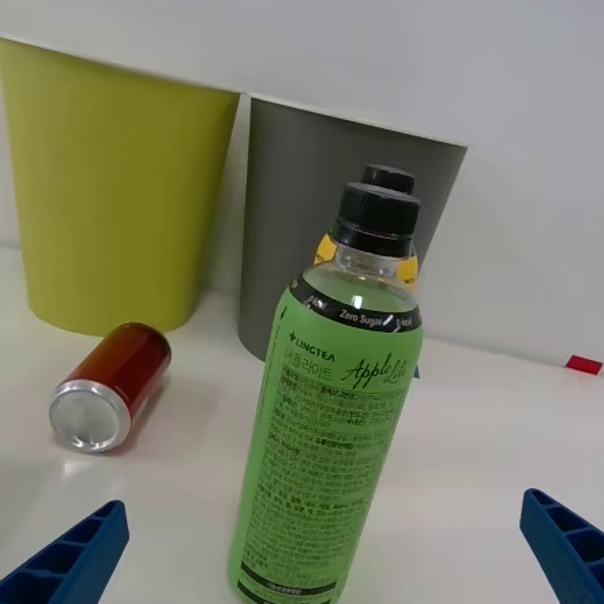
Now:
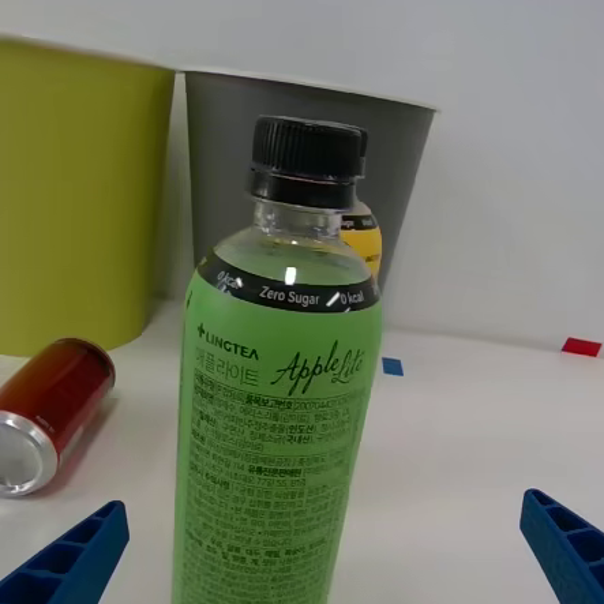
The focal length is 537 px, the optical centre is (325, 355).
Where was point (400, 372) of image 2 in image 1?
[417, 376]
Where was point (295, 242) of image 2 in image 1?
[364, 277]
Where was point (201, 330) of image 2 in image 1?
[292, 336]
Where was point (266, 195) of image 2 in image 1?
[347, 243]
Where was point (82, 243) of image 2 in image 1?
[149, 240]
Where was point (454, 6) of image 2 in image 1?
[492, 48]
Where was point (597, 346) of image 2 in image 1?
[599, 366]
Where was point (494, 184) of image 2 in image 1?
[515, 210]
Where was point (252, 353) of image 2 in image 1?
[330, 357]
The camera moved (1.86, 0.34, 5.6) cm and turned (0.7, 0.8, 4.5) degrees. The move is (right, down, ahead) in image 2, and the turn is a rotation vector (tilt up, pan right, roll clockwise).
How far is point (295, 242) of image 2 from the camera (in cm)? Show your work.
Same point in image 1: (364, 277)
Lens distortion: small
Corrected for the turn = (364, 277) rotated by (-0.7, -0.8, -4.5) degrees = (350, 281)
Parallax in x = 350 - 295 = 55 px
Pixels from centre = 350 - 325 = 25 px
Depth = (focal length · move right - pixels from centre · move ahead) / parallax = (537 · 1.86 - 25 · 5.6) / 55 = (998.82 - 140) / 55 = 858.82 / 55 = 15.6 cm
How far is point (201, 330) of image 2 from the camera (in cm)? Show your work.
Same point in image 1: (292, 336)
Lens distortion: small
Corrected for the turn = (292, 336) rotated by (-0.7, -0.8, -4.5) degrees = (283, 345)
Parallax in x = 283 - 201 = 82 px
Pixels from centre = 283 - 325 = -42 px
Depth = (focal length · move right - pixels from centre · move ahead) / parallax = (537 · 1.86 - (-42) · 5.6) / 82 = (998.82 - (-235.2)) / 82 = 1234.02 / 82 = 15.0 cm
